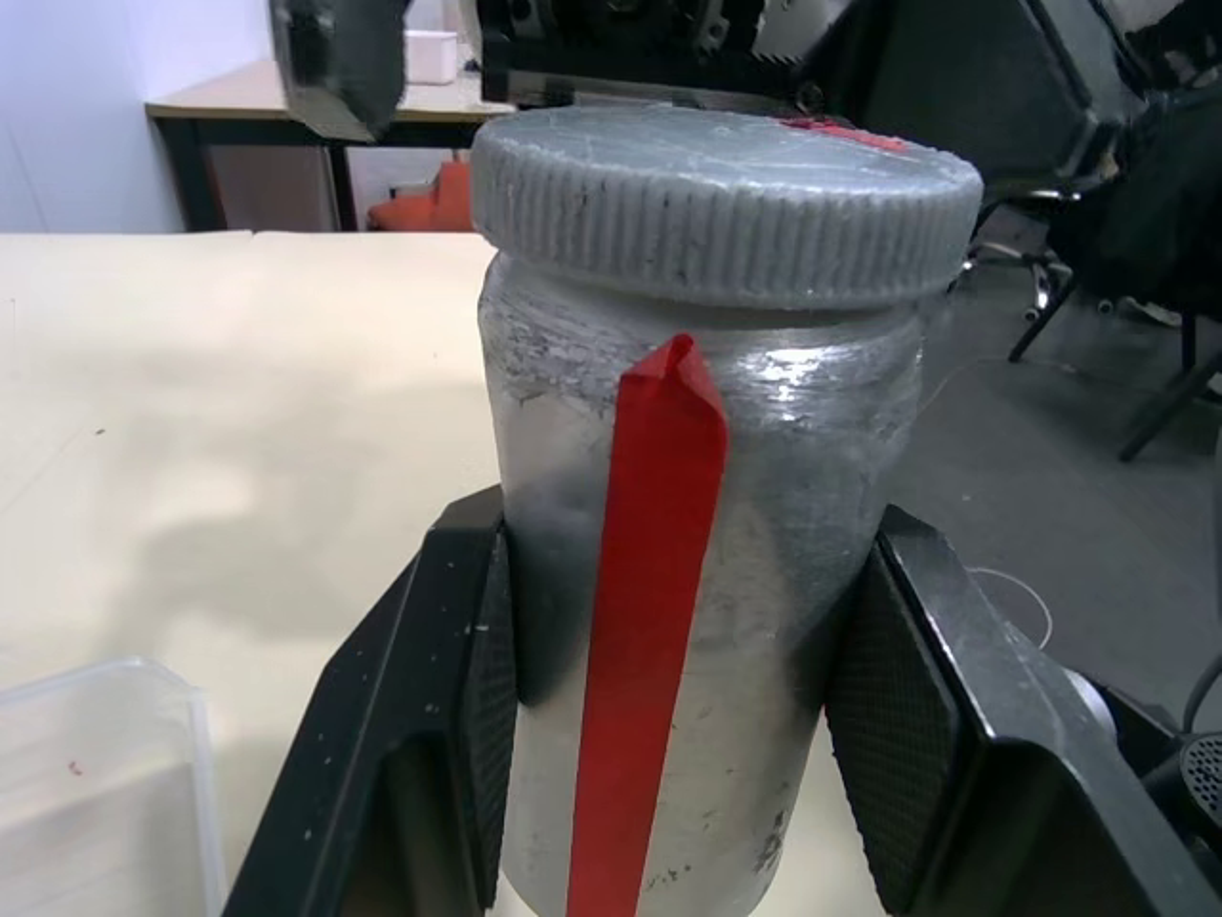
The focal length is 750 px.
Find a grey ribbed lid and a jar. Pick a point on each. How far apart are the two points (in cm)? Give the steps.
Grey ribbed lid: pixel (718, 209), depth ≈ 5.6 cm
Jar: pixel (783, 243), depth ≈ 5.7 cm
Difference across the image ≈ 0.6 cm
Depth difference = 5.7 - 5.6 = 0.1 cm
Distance = √(difference across the image² + depth difference²) = √(0.6² + 0.1²) = 0.6 cm
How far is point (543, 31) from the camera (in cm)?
12.4
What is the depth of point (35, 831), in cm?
22.4
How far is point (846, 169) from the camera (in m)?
0.06
